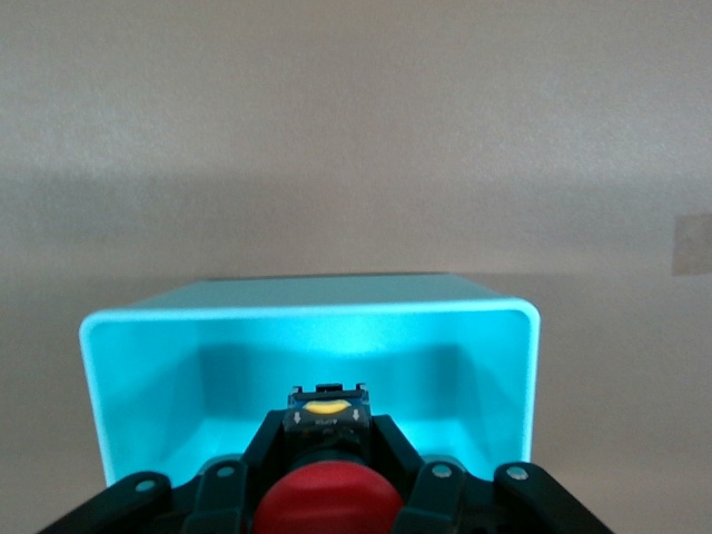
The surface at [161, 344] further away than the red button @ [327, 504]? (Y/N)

Y

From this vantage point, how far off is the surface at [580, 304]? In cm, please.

21.0 centimeters

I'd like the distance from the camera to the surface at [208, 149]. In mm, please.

190 millimeters

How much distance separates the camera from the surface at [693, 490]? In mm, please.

235 millimeters

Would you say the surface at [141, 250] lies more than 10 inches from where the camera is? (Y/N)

N

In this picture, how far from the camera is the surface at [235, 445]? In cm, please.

22.1 centimeters

